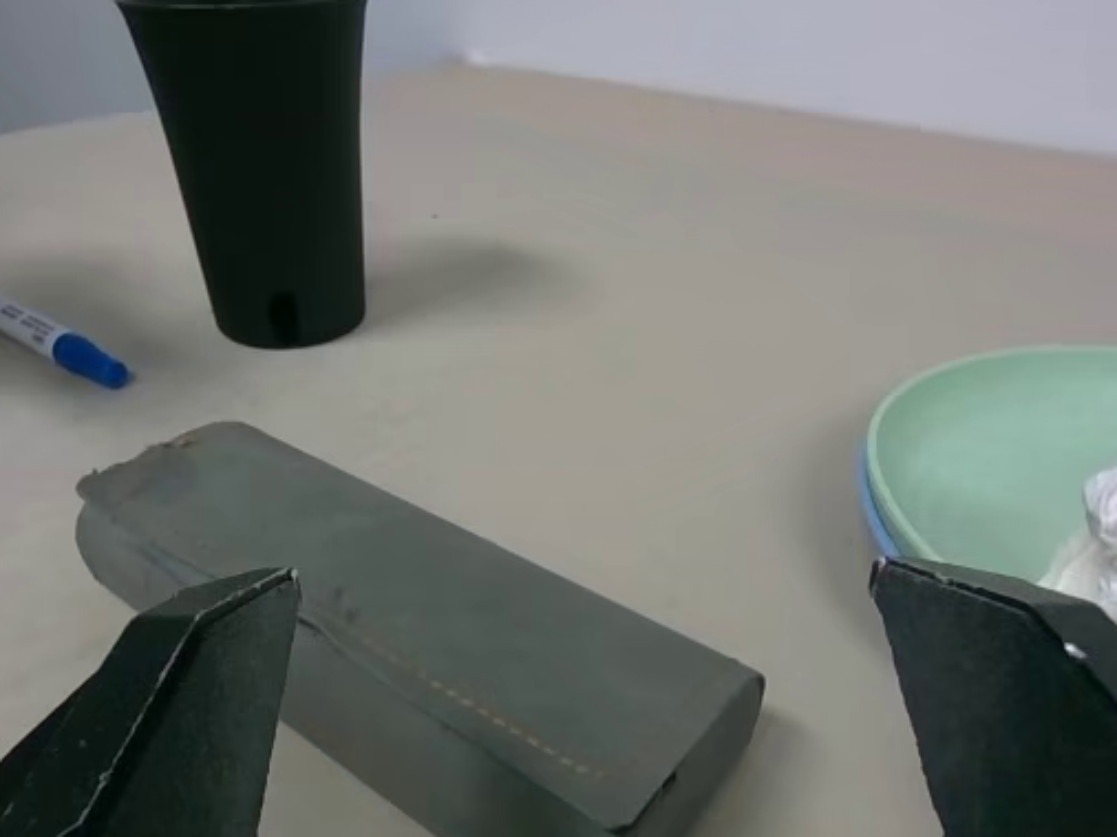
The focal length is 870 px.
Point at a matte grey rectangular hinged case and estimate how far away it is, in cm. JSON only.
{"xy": [431, 659], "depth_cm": 15.4}
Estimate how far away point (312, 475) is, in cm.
20.4
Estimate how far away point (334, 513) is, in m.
0.190
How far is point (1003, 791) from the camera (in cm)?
7.6
